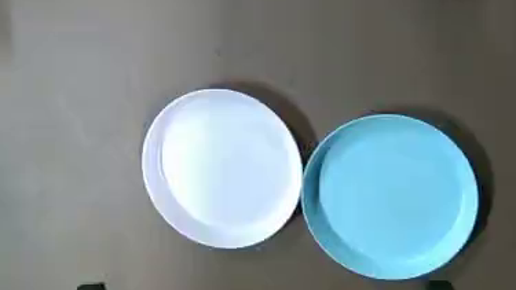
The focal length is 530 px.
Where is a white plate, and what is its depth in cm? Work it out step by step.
Pixel: (222, 166)
Edges: (163, 109), (281, 227)
Size in pixels = sqrt((281 - 163)**2 + (227 - 109)**2) = 167 px
Actual size ~ 18.5 cm
Depth = focal length * actual size / size in pixels = 530 * 18.5 / 167 = 58.7 cm
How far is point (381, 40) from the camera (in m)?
0.55
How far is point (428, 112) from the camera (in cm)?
55.2
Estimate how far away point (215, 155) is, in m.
0.60
